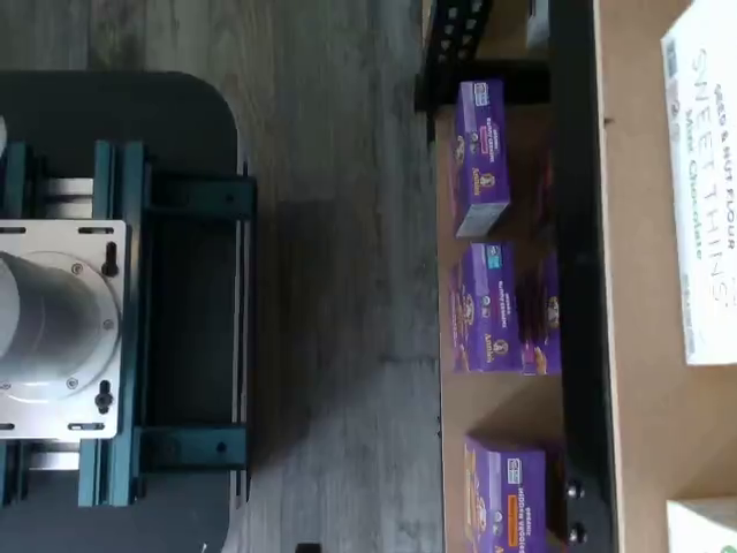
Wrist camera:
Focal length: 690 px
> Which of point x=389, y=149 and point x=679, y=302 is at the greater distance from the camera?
point x=389, y=149
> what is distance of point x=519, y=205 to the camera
about 96.7 cm
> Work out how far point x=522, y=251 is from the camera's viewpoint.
about 95.8 cm
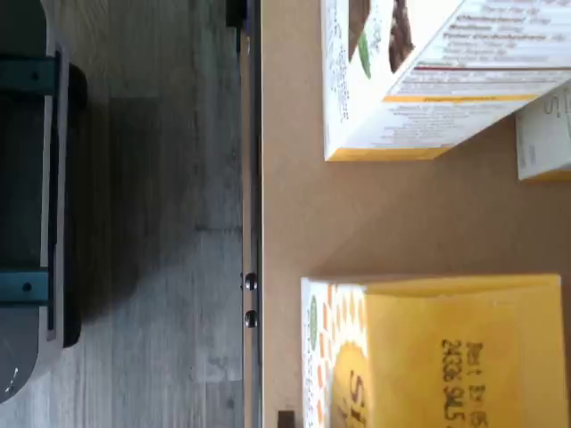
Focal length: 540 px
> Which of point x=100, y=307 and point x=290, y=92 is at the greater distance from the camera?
point x=100, y=307
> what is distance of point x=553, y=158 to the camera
about 23.0 cm
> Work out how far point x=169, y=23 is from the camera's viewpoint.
about 99.3 cm
